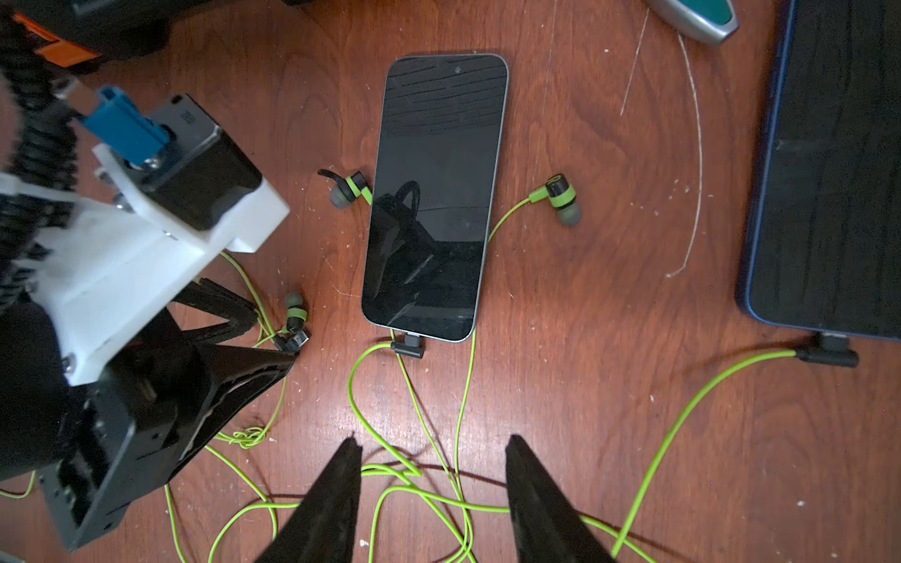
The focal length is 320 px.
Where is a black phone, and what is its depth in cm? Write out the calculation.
Pixel: (446, 92)
Opposite edges: (374, 184), (492, 200)
Size in pixels = √((492 − 374)² + (200 − 184)²) = 119 px
Actual size ≈ 6.9 cm
Depth = focal length × actual size / size in pixels = 320 × 6.9 / 119 = 18.6 cm
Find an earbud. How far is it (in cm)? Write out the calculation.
Pixel: (558, 190)
Opposite edges: (544, 185), (577, 223)
Size in pixels = √((577 − 544)² + (223 − 185)²) = 50 px
Actual size ≈ 2.4 cm
Depth = focal length × actual size / size in pixels = 320 × 2.4 / 50 = 15.4 cm
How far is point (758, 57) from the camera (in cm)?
14.3
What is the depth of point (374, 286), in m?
0.189
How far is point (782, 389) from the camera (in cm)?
14.4
